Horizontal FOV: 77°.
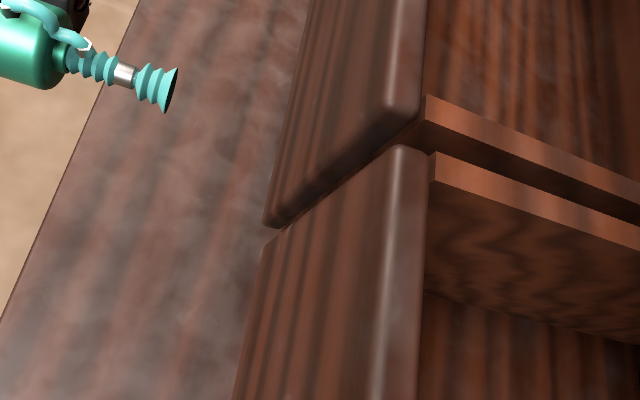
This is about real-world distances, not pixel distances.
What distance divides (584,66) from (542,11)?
117mm

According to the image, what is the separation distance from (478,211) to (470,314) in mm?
276

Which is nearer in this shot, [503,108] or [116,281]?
[116,281]

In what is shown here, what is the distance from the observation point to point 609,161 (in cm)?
61.9

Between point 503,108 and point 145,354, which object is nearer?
point 145,354

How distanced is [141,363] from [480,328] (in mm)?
345

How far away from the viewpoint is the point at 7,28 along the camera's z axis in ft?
0.567

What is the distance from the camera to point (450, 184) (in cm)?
18.6

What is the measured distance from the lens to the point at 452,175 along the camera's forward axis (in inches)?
7.39

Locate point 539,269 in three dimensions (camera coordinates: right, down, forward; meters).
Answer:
(0.155, 0.049, 0.284)

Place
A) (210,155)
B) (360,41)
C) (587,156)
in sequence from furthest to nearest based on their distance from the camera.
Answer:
(587,156), (210,155), (360,41)

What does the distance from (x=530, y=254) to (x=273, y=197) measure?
0.213 meters

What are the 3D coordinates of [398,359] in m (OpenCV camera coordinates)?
(0.029, 0.060, 0.150)

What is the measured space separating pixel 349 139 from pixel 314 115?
0.307 feet

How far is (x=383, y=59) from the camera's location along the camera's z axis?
203mm

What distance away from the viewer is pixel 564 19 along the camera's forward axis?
0.700 m

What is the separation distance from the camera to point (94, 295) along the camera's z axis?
1.185 feet

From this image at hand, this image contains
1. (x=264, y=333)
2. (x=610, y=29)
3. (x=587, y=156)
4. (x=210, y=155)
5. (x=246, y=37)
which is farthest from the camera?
(x=610, y=29)

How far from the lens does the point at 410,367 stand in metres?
0.151

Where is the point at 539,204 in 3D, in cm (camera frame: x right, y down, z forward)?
(11.2, 0.2, 20.4)

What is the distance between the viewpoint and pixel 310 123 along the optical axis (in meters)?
0.314

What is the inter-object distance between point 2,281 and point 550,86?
2.540ft
